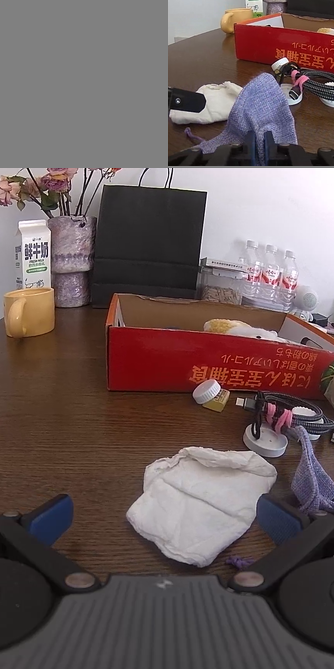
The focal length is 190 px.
Q1. Nearer to camera: the pouch near <261, 104>, or pixel <322, 155>?
A1. pixel <322, 155>

Q2. How far away does pixel <227, 38> sit from the point where this was shot? I need it in millimetres.
A2. 540

Q3. How much distance separates the camera from pixel <253, 7>? I need it in millimetres.
A3. 732

